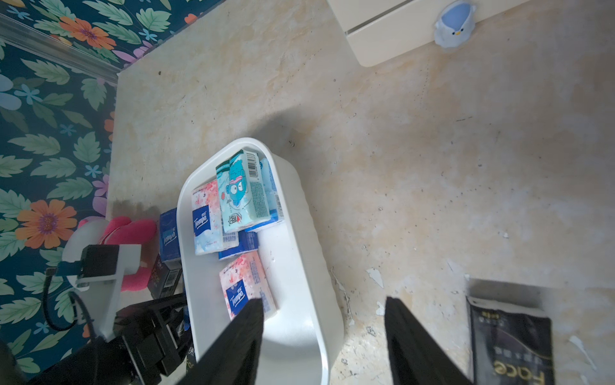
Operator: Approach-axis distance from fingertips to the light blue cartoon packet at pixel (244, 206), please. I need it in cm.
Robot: 12.6
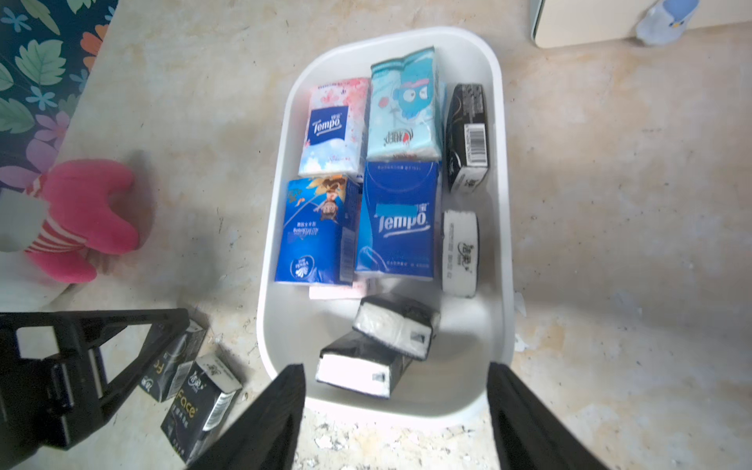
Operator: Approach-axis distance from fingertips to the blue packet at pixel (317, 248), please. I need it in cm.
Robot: 9.1
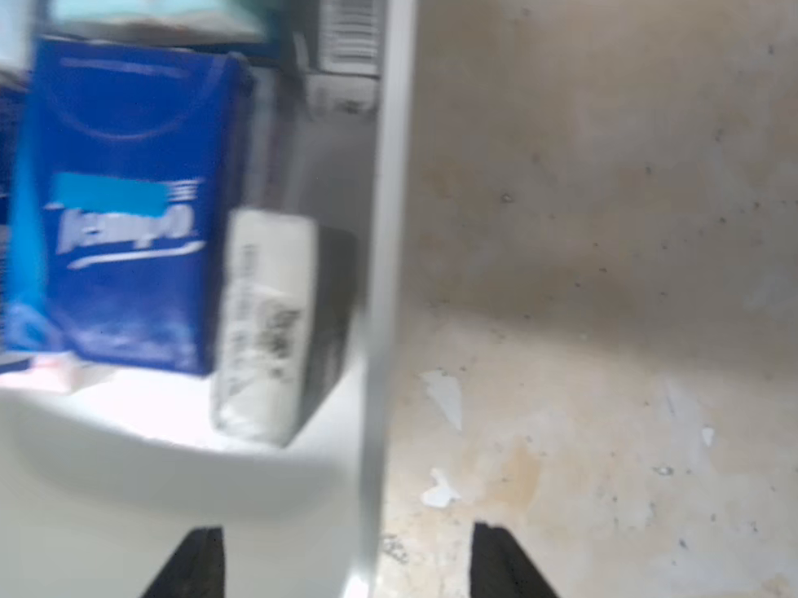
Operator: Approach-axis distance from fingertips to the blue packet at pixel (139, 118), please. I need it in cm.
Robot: 6.7
